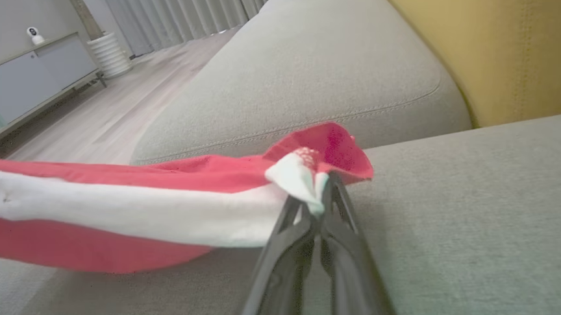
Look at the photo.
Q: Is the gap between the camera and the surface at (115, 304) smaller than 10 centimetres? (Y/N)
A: N
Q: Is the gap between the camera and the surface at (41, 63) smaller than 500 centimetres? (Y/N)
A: Y
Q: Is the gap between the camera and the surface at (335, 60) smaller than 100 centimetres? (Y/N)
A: Y
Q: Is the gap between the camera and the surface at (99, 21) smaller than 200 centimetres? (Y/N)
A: N
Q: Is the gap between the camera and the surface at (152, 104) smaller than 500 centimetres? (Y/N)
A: Y
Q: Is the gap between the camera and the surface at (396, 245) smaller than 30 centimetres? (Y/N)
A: Y
